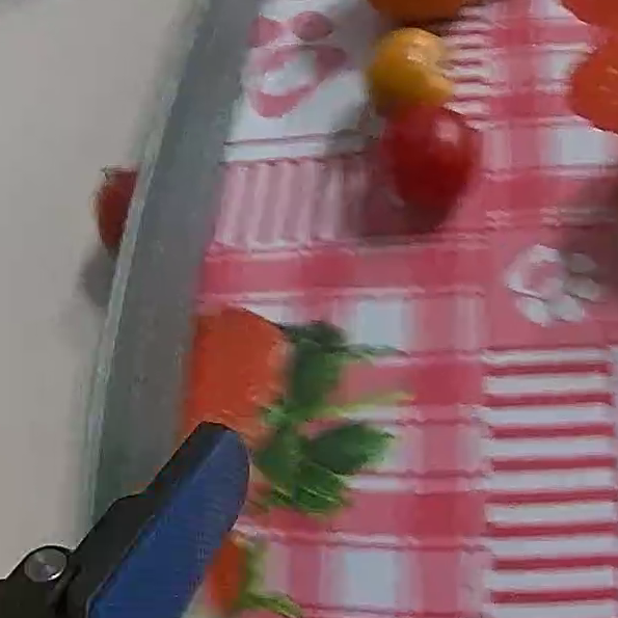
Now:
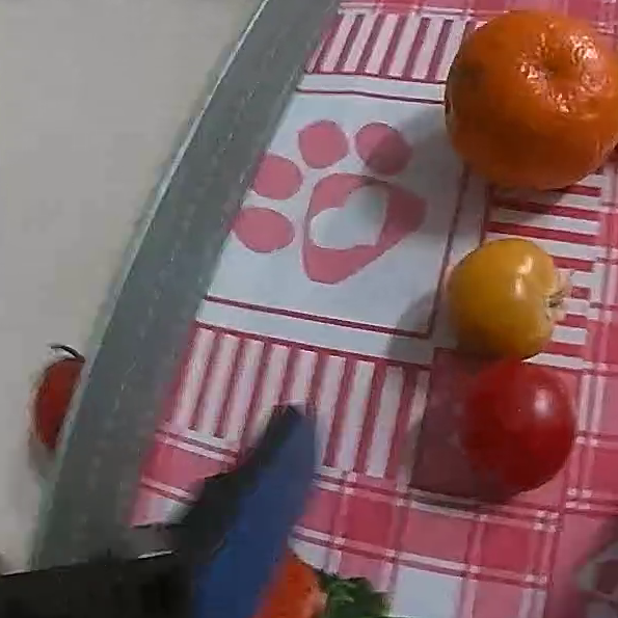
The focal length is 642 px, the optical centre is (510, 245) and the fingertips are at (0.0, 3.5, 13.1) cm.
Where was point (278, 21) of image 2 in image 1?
out of view
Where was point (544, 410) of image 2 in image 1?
[447, 138]
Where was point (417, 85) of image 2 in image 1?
out of view
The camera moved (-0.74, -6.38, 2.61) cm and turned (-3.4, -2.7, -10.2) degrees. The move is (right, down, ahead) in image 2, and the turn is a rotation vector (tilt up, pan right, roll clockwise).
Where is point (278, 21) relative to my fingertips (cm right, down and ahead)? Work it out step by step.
Same point in image 1: out of view, so can't triangulate
Depth by eye ≈ 13.9 cm
Right of the camera ≈ -5.5 cm
Down from the camera ≈ -5.3 cm
From the fingertips = (right, down, depth) - fingertips = (-5.5, -5.3, 13.9) - (0.0, 3.5, 13.1) = (-5.5, -8.8, 0.8) cm
Between the fingers? no
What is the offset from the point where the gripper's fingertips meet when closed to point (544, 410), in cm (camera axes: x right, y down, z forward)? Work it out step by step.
Same point in image 1: (447, 138)
Lens distortion: small
With the camera's turn undone = (447, 138) rotated by (3.4, 2.7, 10.2) degrees = (500, 92)
Parallax in y = 92 - 410 = -318 px
Pixels from centre = 92 - 245 = -153 px
Depth = (focal length · move down - pixels from centre · move ahead) / parallax = (642 · (-6.38) - (-153) · 2.61) / (-318) = (-4095.96 - (-399.33)) / (-318) = -3696.63 / (-318) = 11.6 cm
Right of the camera = (x - centre x) · depth / focal length = (544 - 510) · 11.6 / 642 = 0.6 cm
Down from the camera = (y - centre y) · depth / focal length = (410 - 245) · 11.6 / 642 = 3.0 cm
From the fingertips = (right, down, depth) - fingertips = (0.6, 3.0, 11.6) - (0.0, 3.5, 13.1) = (0.6, -0.5, -1.5) cm
Between the fingers? yes
